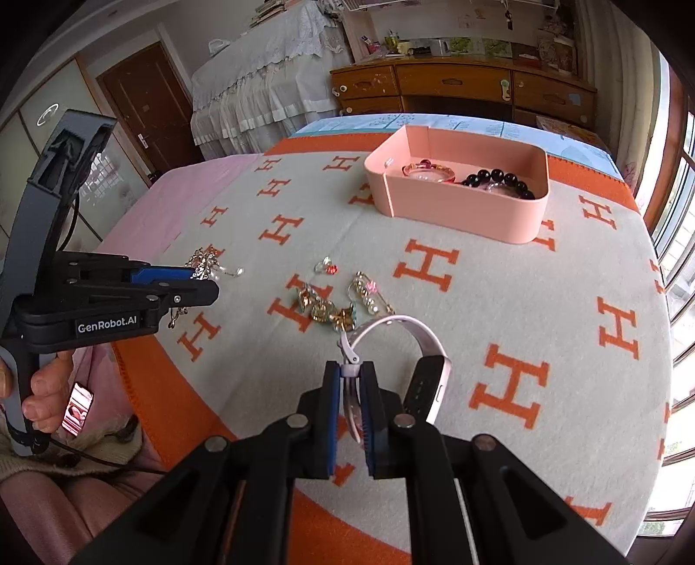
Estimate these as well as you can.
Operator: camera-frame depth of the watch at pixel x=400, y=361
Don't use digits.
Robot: Seventeen centimetres.
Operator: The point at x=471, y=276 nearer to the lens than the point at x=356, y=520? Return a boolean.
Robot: False
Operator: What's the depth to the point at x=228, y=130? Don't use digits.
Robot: One hundred forty-six centimetres.
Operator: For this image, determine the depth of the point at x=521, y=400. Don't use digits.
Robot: Thirteen centimetres.
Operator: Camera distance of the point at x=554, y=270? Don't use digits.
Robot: Seventeen centimetres.
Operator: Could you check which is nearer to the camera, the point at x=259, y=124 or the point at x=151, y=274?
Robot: The point at x=151, y=274.
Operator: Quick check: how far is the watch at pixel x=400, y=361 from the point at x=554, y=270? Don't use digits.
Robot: Fifteen centimetres.
